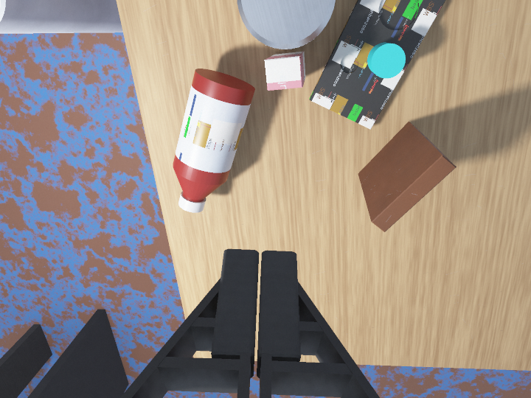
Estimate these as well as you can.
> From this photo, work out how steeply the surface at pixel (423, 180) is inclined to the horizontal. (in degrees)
1°
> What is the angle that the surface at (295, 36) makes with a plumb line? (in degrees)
90°
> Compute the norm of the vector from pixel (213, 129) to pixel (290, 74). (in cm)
10 centimetres
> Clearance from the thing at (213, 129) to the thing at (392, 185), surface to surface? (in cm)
14 centimetres
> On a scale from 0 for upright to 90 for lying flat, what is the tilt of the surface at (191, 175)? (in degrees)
85°
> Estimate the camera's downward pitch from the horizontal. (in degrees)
65°
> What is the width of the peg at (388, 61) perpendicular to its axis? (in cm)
3 centimetres
